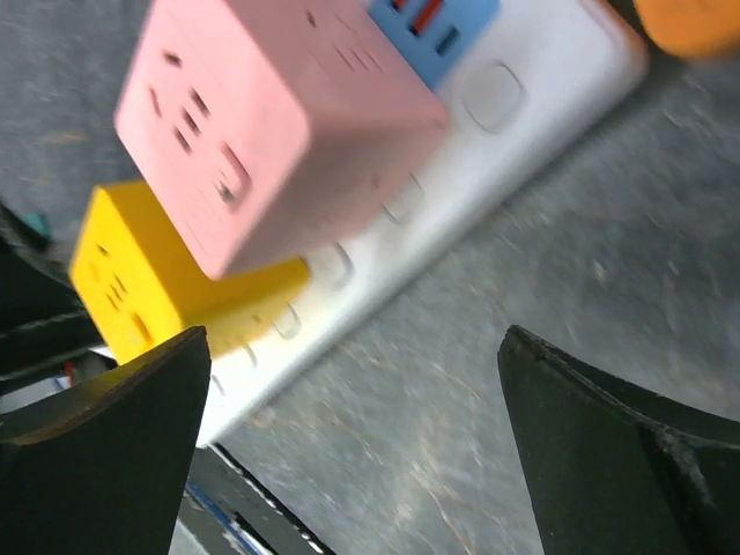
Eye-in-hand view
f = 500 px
1. Looking through the wrist camera, on which side of the gripper would you find the orange socket strip at (x=697, y=28): right or left?
Options: left | right
right
2. If you removed whichever of the orange socket strip at (x=697, y=28) or the pink cube at (x=281, y=120) is further left in the image, which would remain?
Options: the orange socket strip | the pink cube
the orange socket strip
3. If the photo were cut vertically halfway between the pink cube at (x=281, y=120) and the long white power strip at (x=554, y=63), would the long white power strip at (x=554, y=63) be on the right or left piece?
Options: left | right
right
4. After turning the picture upside down, would the pink cube at (x=281, y=120) end up nearer the top edge than the orange socket strip at (x=697, y=28)?
Options: no | yes
yes
